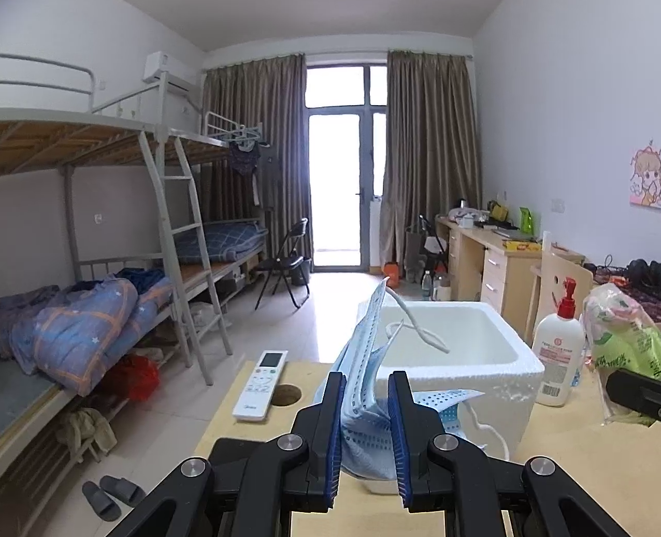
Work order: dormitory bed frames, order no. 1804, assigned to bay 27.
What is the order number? The order number is 1804.
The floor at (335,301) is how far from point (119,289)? 1.99 metres
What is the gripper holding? mask
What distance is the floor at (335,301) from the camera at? 2.91 metres
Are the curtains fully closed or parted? parted in the middle
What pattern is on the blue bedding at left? plaid
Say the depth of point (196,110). 3.36 metres
